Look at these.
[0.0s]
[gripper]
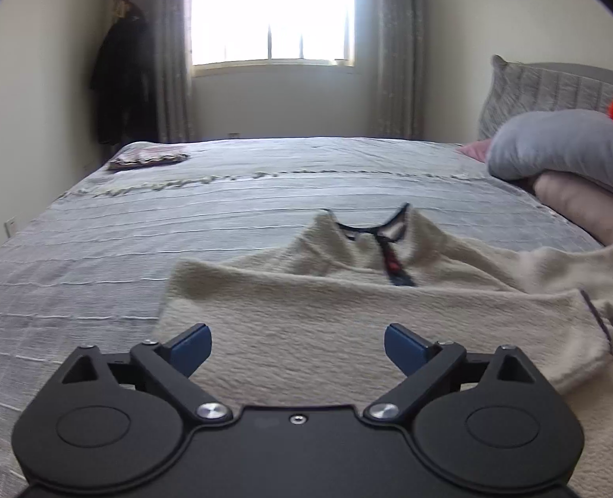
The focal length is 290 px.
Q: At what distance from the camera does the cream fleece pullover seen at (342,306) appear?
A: roughly 27.1 cm
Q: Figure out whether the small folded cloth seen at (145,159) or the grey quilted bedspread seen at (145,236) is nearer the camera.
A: the grey quilted bedspread
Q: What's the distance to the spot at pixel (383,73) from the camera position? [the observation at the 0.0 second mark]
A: roughly 191.1 cm
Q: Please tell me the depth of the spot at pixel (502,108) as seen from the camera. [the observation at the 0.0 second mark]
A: roughly 122.8 cm
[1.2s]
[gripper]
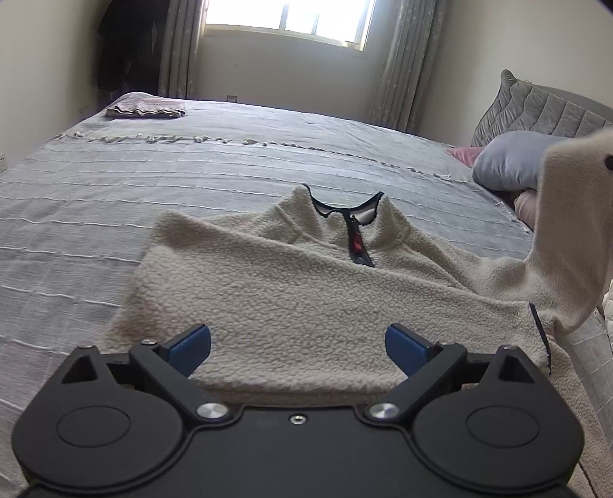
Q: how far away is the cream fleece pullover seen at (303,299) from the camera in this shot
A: roughly 27.7 cm
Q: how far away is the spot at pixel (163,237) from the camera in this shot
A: roughly 29.1 cm
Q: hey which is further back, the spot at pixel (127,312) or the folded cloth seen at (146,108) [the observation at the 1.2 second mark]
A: the folded cloth seen at (146,108)
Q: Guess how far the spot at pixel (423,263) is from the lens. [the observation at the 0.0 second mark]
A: roughly 35.2 cm
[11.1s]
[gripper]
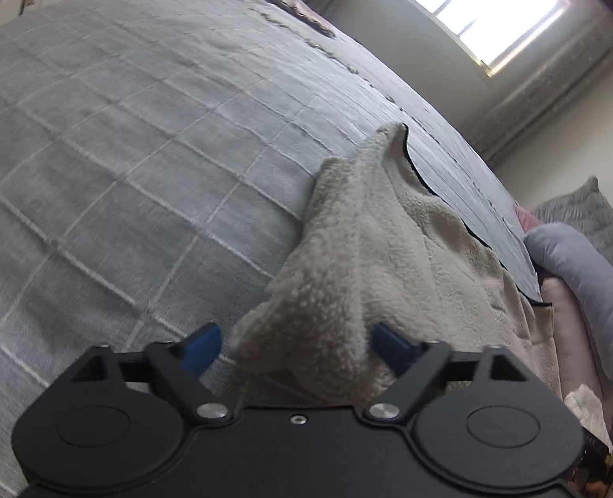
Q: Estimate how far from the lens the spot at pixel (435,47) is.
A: roughly 170.2 cm
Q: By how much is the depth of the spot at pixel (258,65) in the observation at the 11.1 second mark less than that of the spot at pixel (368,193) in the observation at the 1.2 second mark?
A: 23.2 cm
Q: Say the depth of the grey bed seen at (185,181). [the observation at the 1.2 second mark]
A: roughly 47.3 cm
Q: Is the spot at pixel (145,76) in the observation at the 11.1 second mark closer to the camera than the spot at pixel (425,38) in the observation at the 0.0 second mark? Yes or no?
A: yes
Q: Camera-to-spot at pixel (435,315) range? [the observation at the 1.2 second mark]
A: roughly 29.7 cm
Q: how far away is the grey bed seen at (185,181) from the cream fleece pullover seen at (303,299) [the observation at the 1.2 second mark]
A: roughly 33.1 cm
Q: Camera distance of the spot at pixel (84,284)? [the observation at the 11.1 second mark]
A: roughly 11.9 cm
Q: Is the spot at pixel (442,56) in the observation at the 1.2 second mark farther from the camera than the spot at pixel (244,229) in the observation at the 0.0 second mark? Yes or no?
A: yes
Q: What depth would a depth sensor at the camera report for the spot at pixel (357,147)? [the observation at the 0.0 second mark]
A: roughly 112.5 cm
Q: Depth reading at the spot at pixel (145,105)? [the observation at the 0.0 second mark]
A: roughly 163.9 cm
